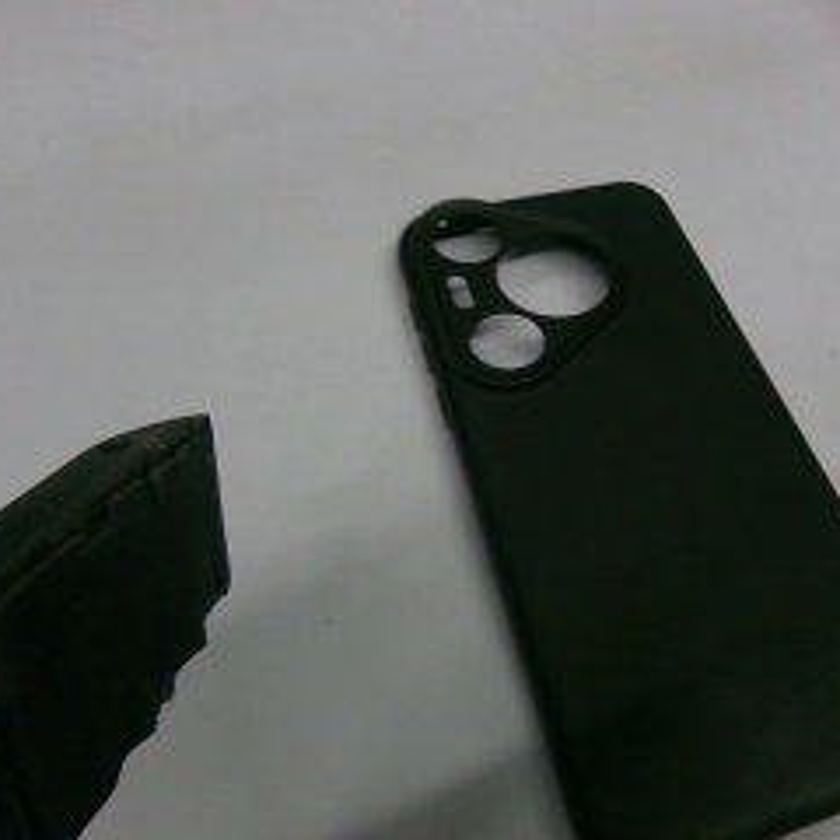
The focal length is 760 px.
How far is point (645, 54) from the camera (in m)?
0.27
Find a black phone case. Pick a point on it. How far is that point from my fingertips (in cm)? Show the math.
Where the fingertips would meet: pixel (589, 471), depth ≈ 11.4 cm
Black phone case: pixel (750, 708), depth ≈ 14.0 cm
Forward = object depth - fingertip depth = 14.0 - 11.4 = 2.6 cm
Right of the fingertips ≈ 3.2 cm
Down from the fingertips ≈ 4.6 cm
Total distance = sqrt(forward^2 + right^2 + down^2) = sqrt(2.6^2 + 3.2^2 + 4.6^2) = 6.2 cm
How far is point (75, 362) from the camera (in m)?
0.18
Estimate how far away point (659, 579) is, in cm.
15.3
